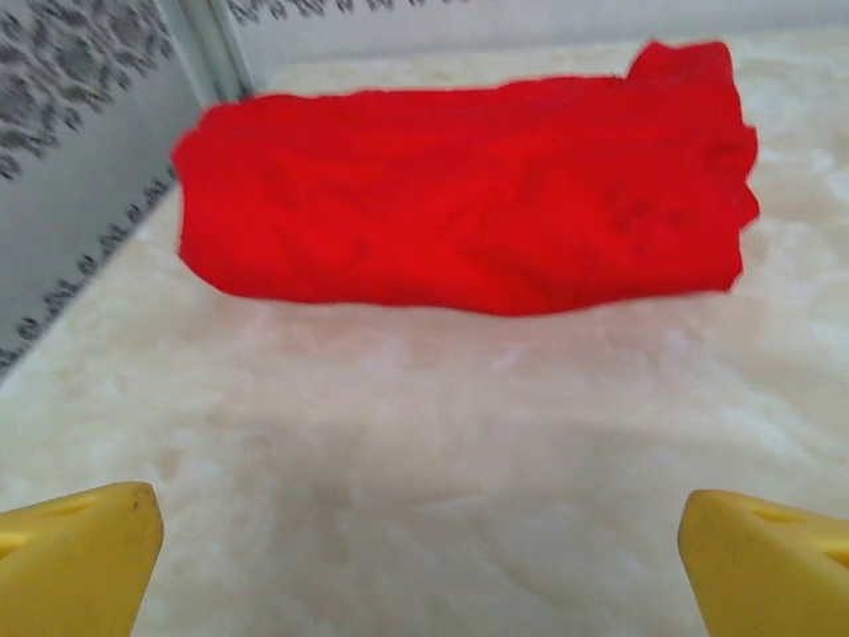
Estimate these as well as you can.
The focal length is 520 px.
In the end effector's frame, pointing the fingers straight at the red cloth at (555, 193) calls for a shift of 5.0 centimetres to the right and 3.0 centimetres up.
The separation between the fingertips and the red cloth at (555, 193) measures 14.0 centimetres.
